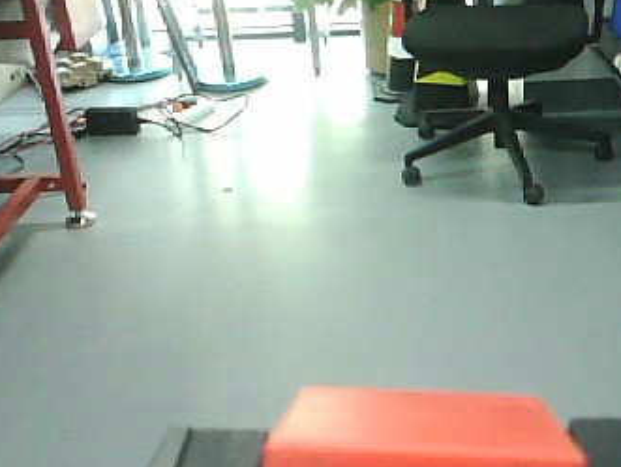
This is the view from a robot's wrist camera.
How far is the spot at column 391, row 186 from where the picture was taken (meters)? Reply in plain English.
Roughly 2.69 meters from the viewpoint.
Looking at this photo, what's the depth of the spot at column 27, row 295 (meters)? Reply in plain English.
Looks like 2.33 meters.
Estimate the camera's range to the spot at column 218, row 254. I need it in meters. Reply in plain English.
Estimated at 2.41 meters.
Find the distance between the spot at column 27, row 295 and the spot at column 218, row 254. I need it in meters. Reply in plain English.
~0.46 meters
